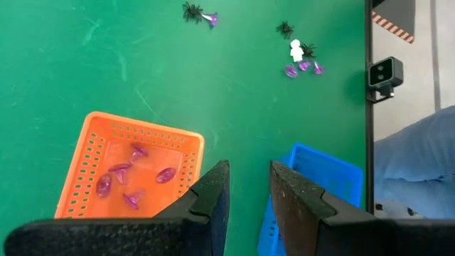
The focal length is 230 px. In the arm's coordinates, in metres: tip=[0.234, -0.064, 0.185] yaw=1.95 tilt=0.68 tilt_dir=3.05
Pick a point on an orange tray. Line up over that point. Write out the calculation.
Orange tray: at (173, 145)
Going straight down, the gripper lands at: (189, 179)
Gap right in the picture ≈ -0.019 m
Gap up in the picture ≈ 0.039 m
Picture right, in the arm's axes = (cos(yaw), sin(yaw)) = (cos(1.95), sin(1.95)) = (-0.370, 0.929)
Picture up, in the arm's axes = (-sin(yaw), cos(yaw)) = (-0.929, -0.370)
Move = gap right · picture right + gap up · picture up = -0.019 · (-0.370, 0.929) + 0.039 · (-0.929, -0.370) = (-0.029, -0.032) m
Target = tip + move = (0.234, -0.064) + (-0.029, -0.032) = (0.205, -0.096) m
Distance to move = √((-0.029)² + (-0.032)²) = 0.043 m
Lined up before moving (within 0.02 m)? 0.043 ≥ 0.02, so no
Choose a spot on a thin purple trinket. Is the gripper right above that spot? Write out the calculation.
Thin purple trinket: at (166, 174)
Going straight down, the gripper lands at: (189, 179)
Gap right in the picture ≈ -0.022 m
Gap up in the picture ≈ 0.007 m
Picture right, in the arm's axes = (cos(yaw), sin(yaw)) = (cos(1.95), sin(1.95)) = (-0.370, 0.929)
Picture up, in the arm's axes = (-sin(yaw), cos(yaw)) = (-0.929, -0.370)
Move = gap right · picture right + gap up · picture up = -0.022 · (-0.370, 0.929) + 0.007 · (-0.929, -0.370) = (0.002, -0.023) m
Target = tip + move = (0.234, -0.064) + (0.002, -0.023) = (0.236, -0.087) m
Distance to move = √(0.002² + (-0.023)²) = 0.023 m
Lined up (within 0.02 m)? 0.023 ≥ 0.02, so no
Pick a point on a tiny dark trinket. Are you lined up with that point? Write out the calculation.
Tiny dark trinket: at (285, 28)
Going straight down, the gripper lands at: (189, 179)
Gap right in the picture ≈ 0.153 m
Gap up in the picture ≈ 0.249 m
Picture right, in the arm's axes = (cos(yaw), sin(yaw)) = (cos(1.95), sin(1.95)) = (-0.370, 0.929)
Picture up, in the arm's axes = (-sin(yaw), cos(yaw)) = (-0.929, -0.370)
Move = gap right · picture right + gap up · picture up = 0.153 · (-0.370, 0.929) + 0.249 · (-0.929, -0.370) = (-0.288, 0.050) m
Target = tip + move = (0.234, -0.064) + (-0.288, 0.050) = (-0.054, -0.014) m
Distance to move = √((-0.288)² + 0.050²) = 0.292 m
Lined up (within 0.02 m)? 0.292 ≥ 0.02, so no
